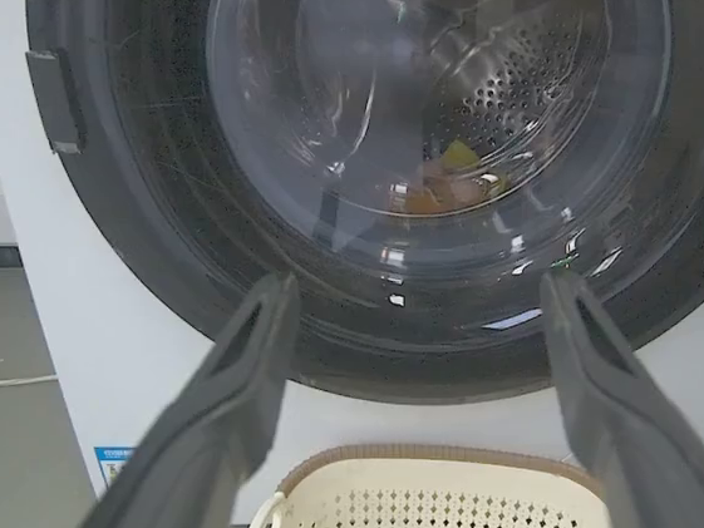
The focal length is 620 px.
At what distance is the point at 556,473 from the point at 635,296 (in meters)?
0.194

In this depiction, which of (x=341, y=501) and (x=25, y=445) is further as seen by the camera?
(x=25, y=445)

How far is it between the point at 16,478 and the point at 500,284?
0.625 metres

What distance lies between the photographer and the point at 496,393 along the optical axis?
48.0 cm

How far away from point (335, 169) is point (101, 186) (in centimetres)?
16.5

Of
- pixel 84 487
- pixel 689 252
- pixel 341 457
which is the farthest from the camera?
pixel 84 487

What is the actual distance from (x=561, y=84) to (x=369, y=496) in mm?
405

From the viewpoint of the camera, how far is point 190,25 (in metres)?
0.403

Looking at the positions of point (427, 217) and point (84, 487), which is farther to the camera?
point (84, 487)

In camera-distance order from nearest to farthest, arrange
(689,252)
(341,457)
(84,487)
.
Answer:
(689,252) → (341,457) → (84,487)

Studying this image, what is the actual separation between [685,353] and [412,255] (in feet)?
0.851

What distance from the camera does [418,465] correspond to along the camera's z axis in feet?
1.845

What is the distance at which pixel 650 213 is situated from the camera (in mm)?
417

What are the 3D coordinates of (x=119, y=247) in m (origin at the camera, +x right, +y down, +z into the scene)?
(-0.161, -0.011, 0.446)

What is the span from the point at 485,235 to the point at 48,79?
0.321 meters

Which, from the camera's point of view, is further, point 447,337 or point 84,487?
point 84,487

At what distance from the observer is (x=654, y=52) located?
0.400 m

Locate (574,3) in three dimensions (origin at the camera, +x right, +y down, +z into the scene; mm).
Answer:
(155, -183, 408)

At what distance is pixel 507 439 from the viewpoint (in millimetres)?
568

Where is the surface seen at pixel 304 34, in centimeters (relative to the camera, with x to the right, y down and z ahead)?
(-3.3, -16.0, 43.0)

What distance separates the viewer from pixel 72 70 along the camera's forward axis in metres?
0.387

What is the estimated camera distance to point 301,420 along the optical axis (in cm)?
56.4

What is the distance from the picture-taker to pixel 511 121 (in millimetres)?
458
